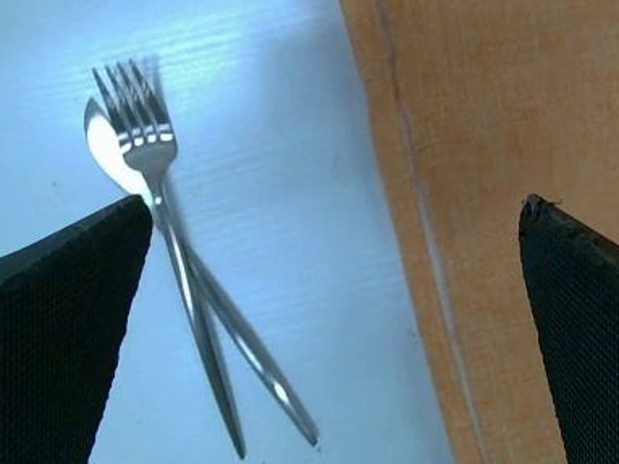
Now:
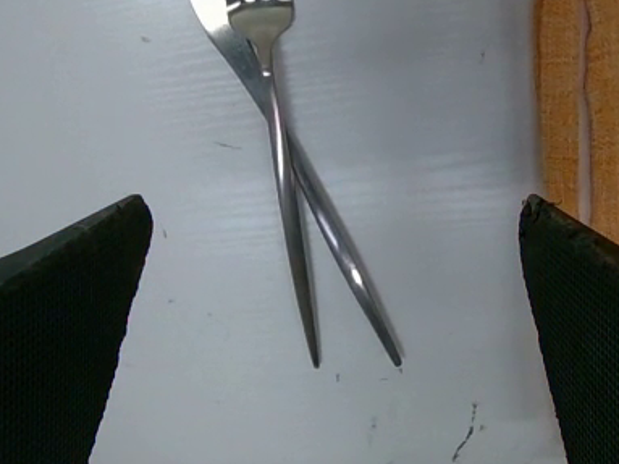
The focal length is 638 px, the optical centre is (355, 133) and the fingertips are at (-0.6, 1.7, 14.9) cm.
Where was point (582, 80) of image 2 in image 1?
[413, 169]
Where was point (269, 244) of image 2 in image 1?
[182, 349]
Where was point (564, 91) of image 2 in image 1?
[401, 180]
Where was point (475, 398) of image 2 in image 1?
out of view
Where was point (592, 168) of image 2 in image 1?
[438, 242]
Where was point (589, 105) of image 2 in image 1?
[423, 190]
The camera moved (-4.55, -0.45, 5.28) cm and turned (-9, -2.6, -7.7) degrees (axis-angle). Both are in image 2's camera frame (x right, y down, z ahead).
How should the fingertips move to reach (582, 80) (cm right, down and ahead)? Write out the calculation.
In image 1: (413, 169)
Lens distortion: small
Without the rotation = (413, 169) rotated by (9, 2.6, 7.7) degrees = (444, 78)
Disparity in x = 444 − 582 = -138 px
Pixels from centre = 444 − 355 = 89 px
Depth = (focal length × move right − pixels from centre × move ahead) ÷ disparity = (638 × (-4.55) − 89 × 5.28) ÷ (-138) = (-2902.9 − 469.92) ÷ (-138) = -3372.82 ÷ (-138) = 24.4 cm
Right of the camera = (x − centre x) × depth ÷ focal length = (582 − 355) × 24.4 ÷ 638 = 8.7 cm
Down from the camera = (y − centre y) × depth ÷ focal length = (80 − 133) × 24.4 ÷ 638 = -2.0 cm
Offset = (right, down, depth) − fingertips = (8.7, -2.0, 24.4) − (-0.6, 1.7, 14.9) = (9.3, -3.7, 9.5) cm
Between the fingers? no
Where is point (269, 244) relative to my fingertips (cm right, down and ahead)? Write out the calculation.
In image 1: (182, 349)
Lens distortion: small
Without the rotation = (182, 349) rotated by (9, 2.6, 7.7) degrees = (199, 219)
Disparity in x = 199 − 269 = -70 px
Pixels from centre = 199 − 355 = -156 px
Depth = (focal length × move right − pixels from centre × move ahead) ÷ disparity = (638 × (-4.55) − (-156) × 5.28) ÷ (-70) = (-2902.9 − (-823.68)) ÷ (-70) = -2079.22 ÷ (-70) = 29.7 cm
Right of the camera = (x − centre x) × depth ÷ focal length = (269 − 355) × 29.7 ÷ 638 = -4.0 cm
Down from the camera = (y − centre y) × depth ÷ focal length = (244 − 133) × 29.7 ÷ 638 = 5.2 cm
Offset = (right, down, depth) − fingertips = (-4.0, 5.2, 29.7) − (-0.6, 1.7, 14.9) = (-3.4, 3.5, 14.8) cm
Between the fingers? no
